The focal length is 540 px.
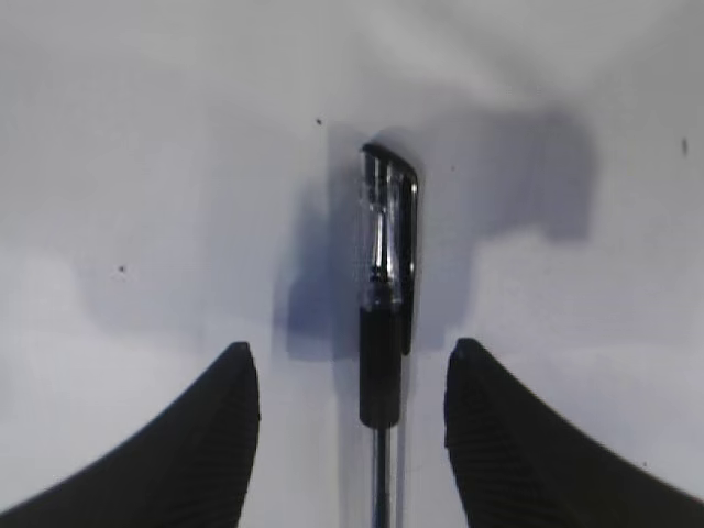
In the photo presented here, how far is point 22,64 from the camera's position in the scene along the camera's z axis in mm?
116

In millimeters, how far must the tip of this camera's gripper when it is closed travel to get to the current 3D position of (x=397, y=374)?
16

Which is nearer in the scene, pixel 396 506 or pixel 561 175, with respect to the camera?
pixel 561 175

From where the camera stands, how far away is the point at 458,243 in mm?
128

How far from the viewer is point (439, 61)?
11.6cm

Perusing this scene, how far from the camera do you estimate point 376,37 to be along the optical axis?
115 mm

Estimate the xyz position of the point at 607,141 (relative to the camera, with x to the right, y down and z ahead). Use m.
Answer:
(0.057, -0.023, 0.121)

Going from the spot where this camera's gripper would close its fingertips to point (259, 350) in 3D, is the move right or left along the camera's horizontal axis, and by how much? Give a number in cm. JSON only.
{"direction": "left", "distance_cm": 2.3}

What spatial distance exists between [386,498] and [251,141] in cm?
9.9

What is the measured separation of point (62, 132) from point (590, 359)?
0.446 ft

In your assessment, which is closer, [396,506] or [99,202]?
[99,202]

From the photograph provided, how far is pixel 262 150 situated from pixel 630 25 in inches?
3.27

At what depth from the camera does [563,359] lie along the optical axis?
0.448ft

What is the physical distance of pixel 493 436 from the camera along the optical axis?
0.289 feet

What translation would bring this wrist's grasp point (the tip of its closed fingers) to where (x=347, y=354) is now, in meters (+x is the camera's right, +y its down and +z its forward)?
(-0.001, 0.003, 0.015)

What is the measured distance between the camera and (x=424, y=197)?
12.5 centimetres

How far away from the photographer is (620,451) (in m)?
0.144

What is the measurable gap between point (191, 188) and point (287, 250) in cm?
2.6

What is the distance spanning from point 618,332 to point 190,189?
0.109 metres

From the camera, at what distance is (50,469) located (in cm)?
14.5

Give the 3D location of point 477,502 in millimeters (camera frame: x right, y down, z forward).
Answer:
(22, 47, 98)

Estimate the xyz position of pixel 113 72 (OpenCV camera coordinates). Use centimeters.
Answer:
(-5.1, -3.7, 11.7)

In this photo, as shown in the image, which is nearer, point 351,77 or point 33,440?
point 351,77

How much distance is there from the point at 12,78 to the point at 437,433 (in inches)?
5.14

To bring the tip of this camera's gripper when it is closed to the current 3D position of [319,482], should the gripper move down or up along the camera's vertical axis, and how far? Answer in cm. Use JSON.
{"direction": "down", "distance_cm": 3.9}
